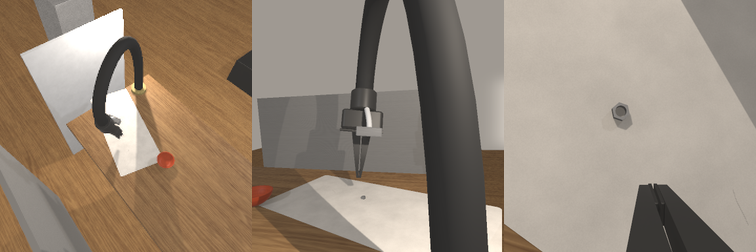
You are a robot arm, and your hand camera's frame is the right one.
how far is the nut near 622,106 from the spot at 543,219 in real life
Report lengths in m. Roughly is fine.

0.08

What is the range offset of the spot at 676,52 behind the spot at 543,219, in m? Roughly is fine.

0.03

How far from the camera would you say the spot at 524,245 is, in m? Roughly is fine.

0.13

What's the camera depth reading for the nut near 622,106, in m? Roughly is fine.

0.14

Checking: how far is the spot at 610,162 from the spot at 676,52, in m? Roughly is fine.

0.08

camera to the spot at 534,143 distance pls
Report lengths in m. Roughly is fine.

0.14

